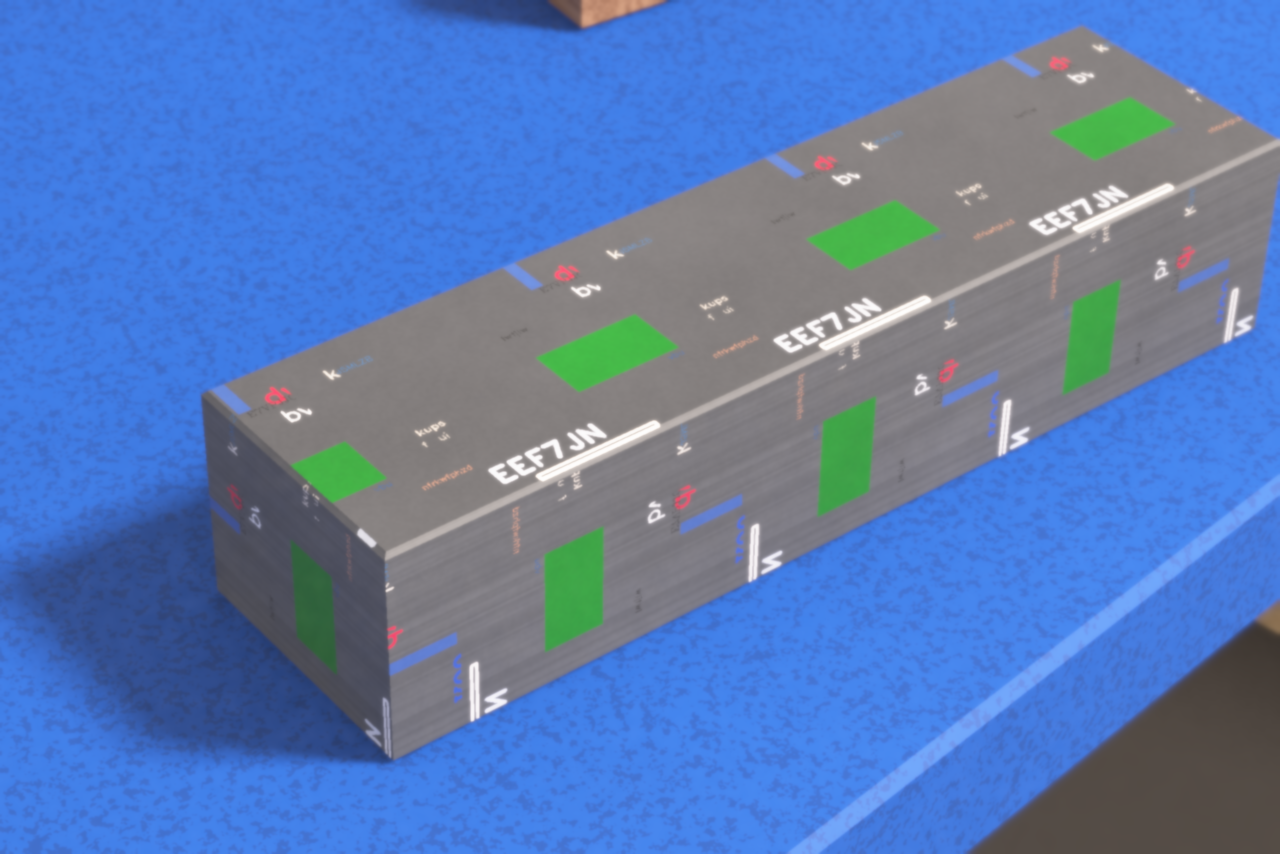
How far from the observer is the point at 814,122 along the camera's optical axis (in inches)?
23.85

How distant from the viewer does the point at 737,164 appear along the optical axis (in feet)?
1.95

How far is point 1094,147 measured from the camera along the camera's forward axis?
1.727 ft

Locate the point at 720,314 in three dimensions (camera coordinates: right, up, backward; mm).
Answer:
(12, 17, -487)

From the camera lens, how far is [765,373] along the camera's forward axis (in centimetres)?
47.5

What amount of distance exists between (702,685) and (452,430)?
0.181ft

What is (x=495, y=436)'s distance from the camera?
1.514 ft

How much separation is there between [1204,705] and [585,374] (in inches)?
46.33

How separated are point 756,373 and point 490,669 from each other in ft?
0.19

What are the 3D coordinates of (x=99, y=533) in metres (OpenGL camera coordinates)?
(-0.086, -0.017, -0.505)

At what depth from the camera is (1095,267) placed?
51.3 centimetres

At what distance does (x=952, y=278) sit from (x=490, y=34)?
0.17 m

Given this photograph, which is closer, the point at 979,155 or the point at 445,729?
the point at 445,729

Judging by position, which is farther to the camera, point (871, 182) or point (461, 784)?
point (871, 182)

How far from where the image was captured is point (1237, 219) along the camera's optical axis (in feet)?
1.75

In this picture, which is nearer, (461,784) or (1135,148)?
(461,784)

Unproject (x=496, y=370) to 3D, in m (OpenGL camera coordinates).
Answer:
(-0.021, 0.008, -0.474)

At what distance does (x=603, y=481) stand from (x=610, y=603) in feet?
0.08

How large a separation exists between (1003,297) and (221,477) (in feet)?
0.41

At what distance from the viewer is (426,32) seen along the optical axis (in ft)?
2.07

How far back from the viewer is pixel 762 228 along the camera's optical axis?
506mm
